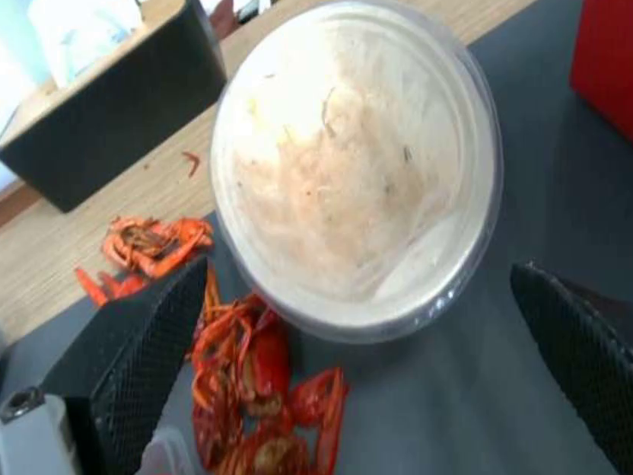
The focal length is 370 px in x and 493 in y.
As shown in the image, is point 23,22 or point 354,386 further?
point 23,22

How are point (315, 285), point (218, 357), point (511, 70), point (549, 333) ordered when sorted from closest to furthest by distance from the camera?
point (549, 333) < point (315, 285) < point (218, 357) < point (511, 70)

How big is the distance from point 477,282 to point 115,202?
371 millimetres

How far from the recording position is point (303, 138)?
0.897ft

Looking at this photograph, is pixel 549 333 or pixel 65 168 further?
pixel 65 168

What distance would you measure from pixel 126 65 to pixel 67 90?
70 millimetres

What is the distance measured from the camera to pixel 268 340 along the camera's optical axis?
21.8 centimetres

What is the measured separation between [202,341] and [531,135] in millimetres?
234

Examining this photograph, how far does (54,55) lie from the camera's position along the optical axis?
1.329 ft

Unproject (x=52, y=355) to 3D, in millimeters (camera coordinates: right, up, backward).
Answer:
(-234, -79, -328)

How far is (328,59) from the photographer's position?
10.72 inches

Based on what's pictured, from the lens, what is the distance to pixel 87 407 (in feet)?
0.222

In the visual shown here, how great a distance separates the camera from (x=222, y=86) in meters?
0.423

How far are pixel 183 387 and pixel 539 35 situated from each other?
0.322 m

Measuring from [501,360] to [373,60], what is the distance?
163mm

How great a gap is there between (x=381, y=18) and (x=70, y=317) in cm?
33.2

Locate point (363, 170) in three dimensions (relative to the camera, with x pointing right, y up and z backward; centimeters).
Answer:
(3.3, 3.5, -25.8)

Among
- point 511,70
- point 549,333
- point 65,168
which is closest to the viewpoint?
point 549,333

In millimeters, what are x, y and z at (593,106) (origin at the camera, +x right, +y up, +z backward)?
(176, 63, -229)

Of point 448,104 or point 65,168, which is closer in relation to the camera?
point 448,104

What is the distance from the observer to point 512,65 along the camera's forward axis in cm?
27.3

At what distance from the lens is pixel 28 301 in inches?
15.18

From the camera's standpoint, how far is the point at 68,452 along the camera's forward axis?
63 mm
